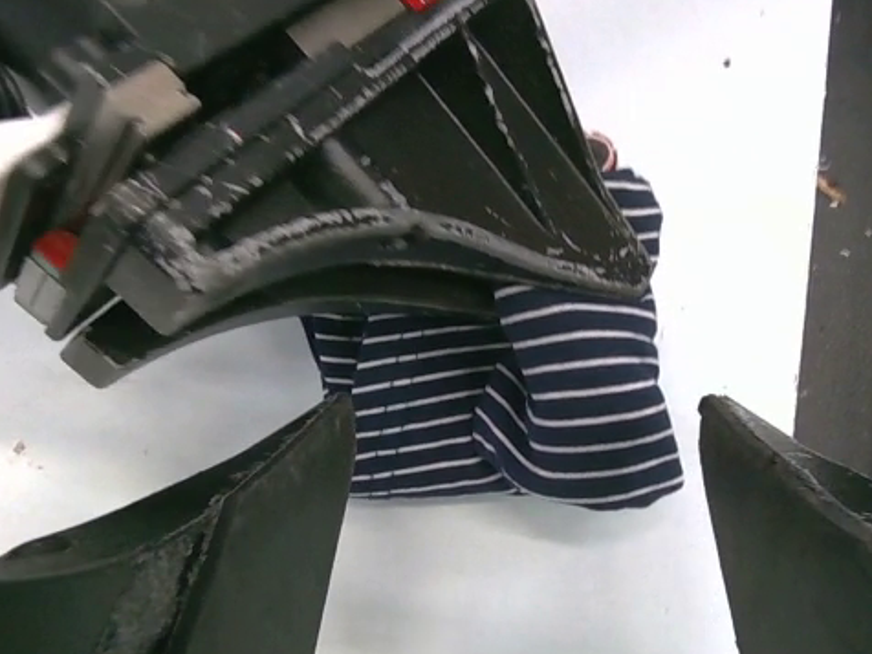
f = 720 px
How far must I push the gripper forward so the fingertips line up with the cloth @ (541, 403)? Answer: 1.4 cm ahead.
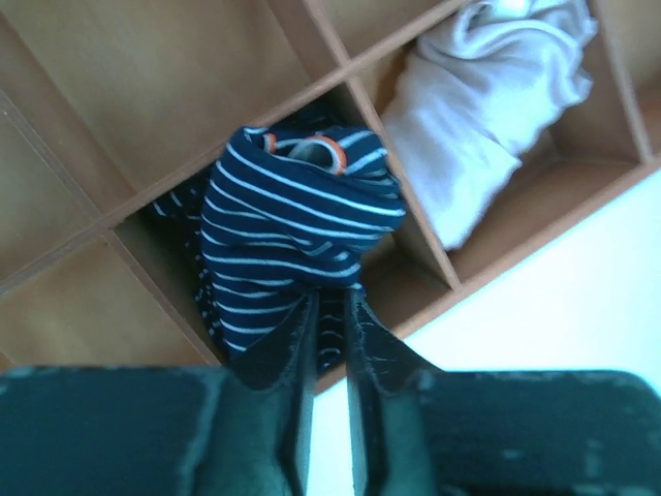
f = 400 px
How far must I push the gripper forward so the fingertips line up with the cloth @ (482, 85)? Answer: 6.7 cm ahead.
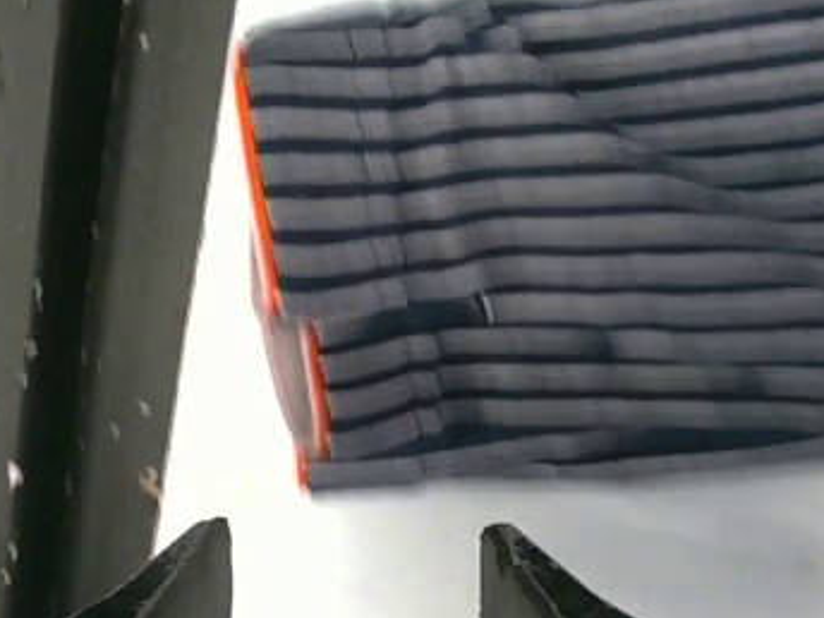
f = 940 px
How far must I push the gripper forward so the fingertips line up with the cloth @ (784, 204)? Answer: 4.7 cm ahead.
